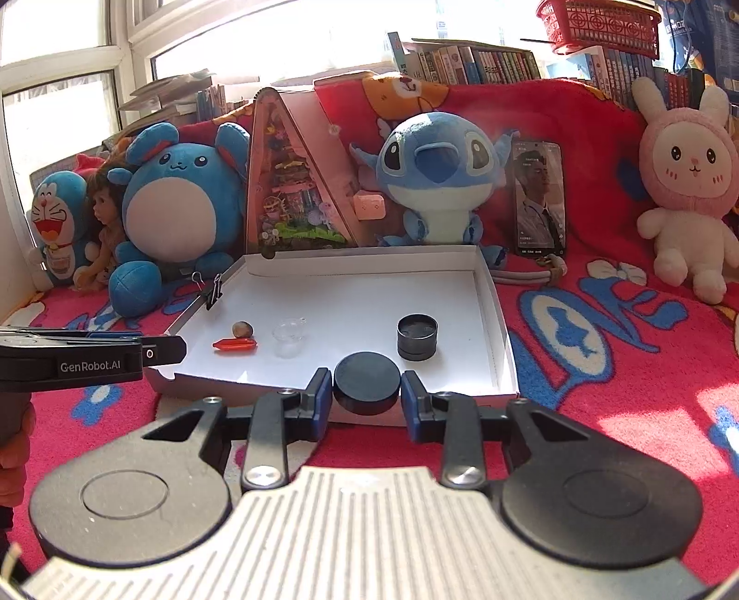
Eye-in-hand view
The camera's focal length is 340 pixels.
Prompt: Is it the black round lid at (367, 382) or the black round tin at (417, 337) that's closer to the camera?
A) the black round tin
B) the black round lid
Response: B) the black round lid

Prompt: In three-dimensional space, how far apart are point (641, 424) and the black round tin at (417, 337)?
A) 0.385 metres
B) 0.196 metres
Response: B) 0.196 metres

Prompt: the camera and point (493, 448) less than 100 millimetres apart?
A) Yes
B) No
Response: B) No

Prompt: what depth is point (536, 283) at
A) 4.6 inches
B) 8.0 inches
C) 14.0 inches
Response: C) 14.0 inches

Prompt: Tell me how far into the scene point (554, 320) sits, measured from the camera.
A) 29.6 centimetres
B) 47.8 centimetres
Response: A) 29.6 centimetres

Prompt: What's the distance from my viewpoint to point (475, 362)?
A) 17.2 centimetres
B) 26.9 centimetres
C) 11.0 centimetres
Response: B) 26.9 centimetres

